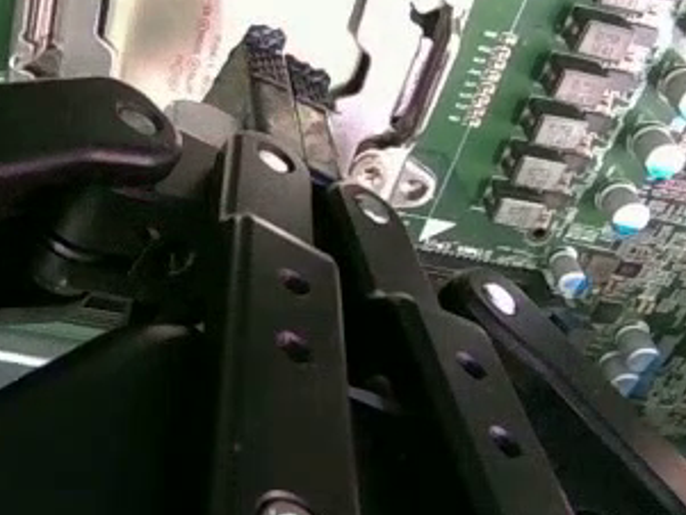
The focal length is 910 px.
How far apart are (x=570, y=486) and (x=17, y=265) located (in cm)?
6.8

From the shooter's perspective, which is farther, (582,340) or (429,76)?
(582,340)

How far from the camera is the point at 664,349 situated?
0.792 feet

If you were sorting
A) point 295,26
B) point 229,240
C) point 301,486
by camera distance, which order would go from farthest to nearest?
point 295,26, point 229,240, point 301,486

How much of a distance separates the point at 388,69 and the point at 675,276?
0.095 metres

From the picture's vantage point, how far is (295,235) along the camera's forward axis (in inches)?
4.21

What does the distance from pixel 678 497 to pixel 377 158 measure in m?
0.101

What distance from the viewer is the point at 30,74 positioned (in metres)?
0.166

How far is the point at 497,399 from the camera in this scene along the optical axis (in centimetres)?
9.5

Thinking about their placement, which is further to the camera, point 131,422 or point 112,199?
point 112,199

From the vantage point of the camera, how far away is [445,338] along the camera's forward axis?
10.0 centimetres

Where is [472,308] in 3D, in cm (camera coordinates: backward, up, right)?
(-12.0, -0.6, 1.6)

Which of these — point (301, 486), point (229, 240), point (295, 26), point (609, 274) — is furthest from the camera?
point (609, 274)

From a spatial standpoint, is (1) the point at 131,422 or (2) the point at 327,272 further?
(2) the point at 327,272

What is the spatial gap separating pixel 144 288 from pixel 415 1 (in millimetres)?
90

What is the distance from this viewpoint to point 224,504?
0.064m

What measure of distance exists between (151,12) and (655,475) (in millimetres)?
111

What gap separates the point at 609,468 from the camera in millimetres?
107

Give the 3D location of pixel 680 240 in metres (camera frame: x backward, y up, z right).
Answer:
(-0.219, 0.005, 0.075)

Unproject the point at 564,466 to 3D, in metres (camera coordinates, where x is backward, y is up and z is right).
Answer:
(-0.110, -0.023, 0.024)

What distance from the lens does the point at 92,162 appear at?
98mm

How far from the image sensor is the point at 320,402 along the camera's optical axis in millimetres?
79

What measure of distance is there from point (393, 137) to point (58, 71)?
0.069m
